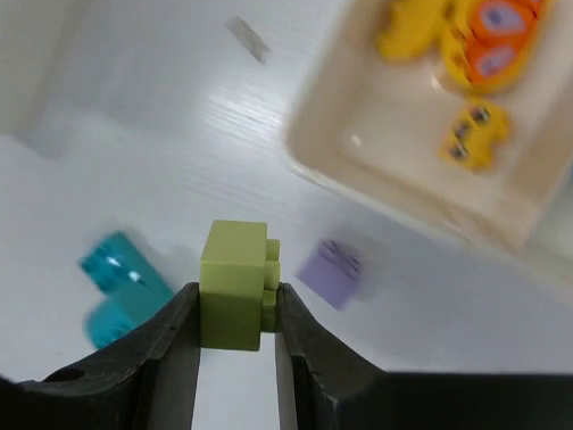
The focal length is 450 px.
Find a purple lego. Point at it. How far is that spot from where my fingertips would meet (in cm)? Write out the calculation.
Where the fingertips would meet: at (237, 293), depth ≈ 14.9 cm
Purple lego: at (332, 267), depth ≈ 26.1 cm
Ahead = object depth − fingertip depth = 26.1 − 14.9 = 11.2 cm
Right of the fingertips ≈ 5.1 cm
Down from the fingertips ≈ 0.0 cm
Distance = √(ahead² + right² + down²) = √(11.2² + 5.1² + 0.0²) = 12.3 cm
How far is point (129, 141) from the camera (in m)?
0.293
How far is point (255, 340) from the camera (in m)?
0.140
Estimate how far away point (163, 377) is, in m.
0.083
